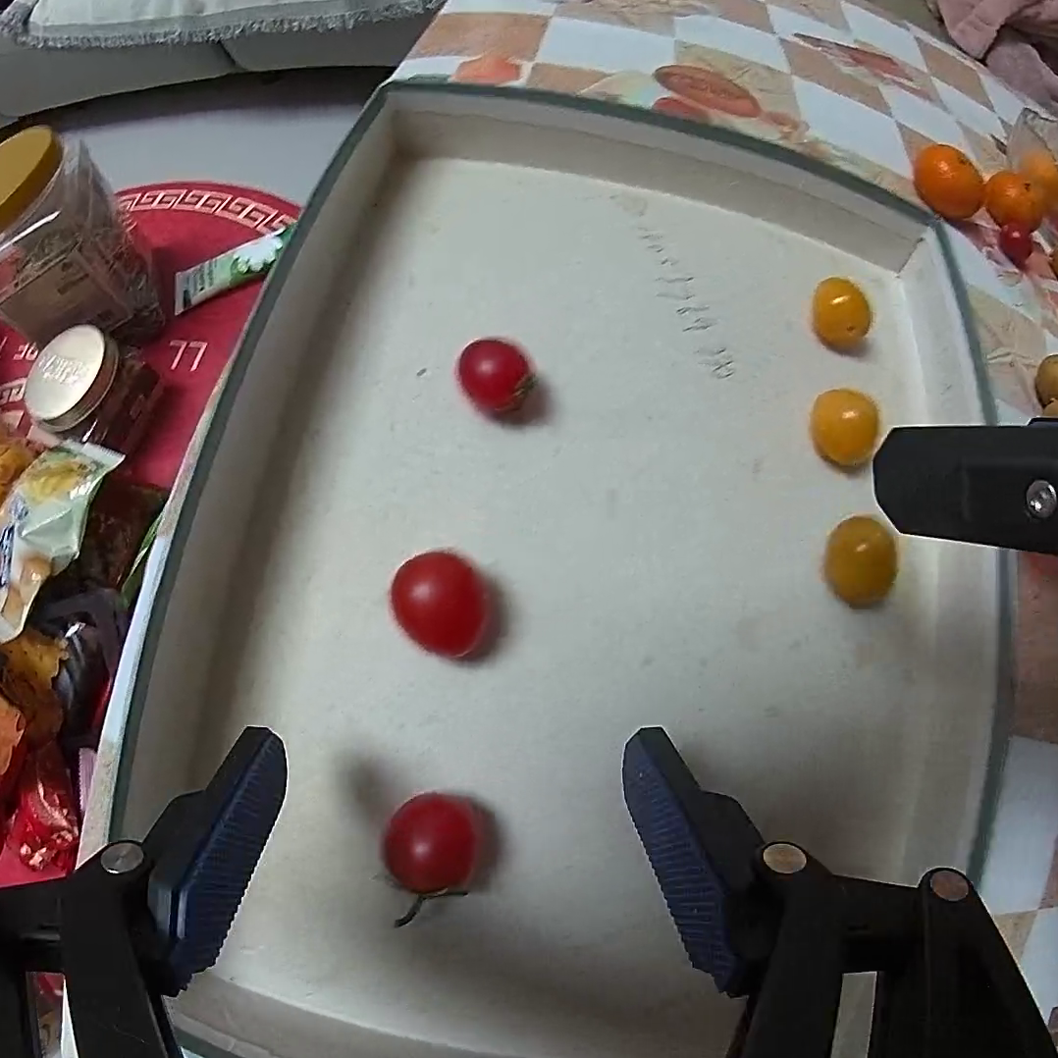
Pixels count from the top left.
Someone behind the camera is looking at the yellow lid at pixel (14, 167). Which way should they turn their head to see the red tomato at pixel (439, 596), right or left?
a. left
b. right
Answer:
b
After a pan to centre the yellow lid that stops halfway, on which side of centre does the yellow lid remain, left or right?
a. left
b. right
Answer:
a
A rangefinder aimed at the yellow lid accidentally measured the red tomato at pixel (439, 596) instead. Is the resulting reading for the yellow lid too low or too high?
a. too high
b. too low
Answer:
b
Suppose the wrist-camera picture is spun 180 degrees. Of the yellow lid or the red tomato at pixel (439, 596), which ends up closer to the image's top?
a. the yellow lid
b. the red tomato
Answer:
b
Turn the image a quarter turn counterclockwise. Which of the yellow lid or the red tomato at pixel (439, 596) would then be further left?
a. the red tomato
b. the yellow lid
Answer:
b
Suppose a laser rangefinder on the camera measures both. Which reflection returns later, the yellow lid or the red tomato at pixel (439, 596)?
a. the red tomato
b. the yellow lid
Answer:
b
